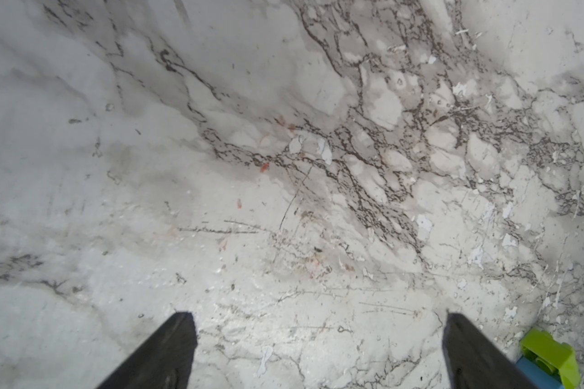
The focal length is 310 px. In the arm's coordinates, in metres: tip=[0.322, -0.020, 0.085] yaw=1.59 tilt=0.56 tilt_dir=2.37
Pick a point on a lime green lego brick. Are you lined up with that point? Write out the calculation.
Lime green lego brick: pixel (551, 354)
Where the gripper would land: (257, 242)
Offset right in the image ≈ 0.232 m
Offset up in the image ≈ -0.114 m
Image right, in the arm's axes = (cos(yaw), sin(yaw)) = (cos(1.59), sin(1.59)) = (-0.019, 1.000)
Image up, in the arm's axes = (-sin(yaw), cos(yaw)) = (-1.000, -0.019)
Move = offset right × image right + offset up × image up = 0.232 × (-0.019, 1.000) + (-0.114) × (-1.000, -0.019) = (0.110, 0.234) m
Goal = tip + move = (0.322, -0.020) + (0.110, 0.234) = (0.432, 0.214) m
Distance to move = √(0.110² + 0.234²) = 0.259 m
Lined up (within 0.02 m)? 0.259 ≥ 0.02, so no
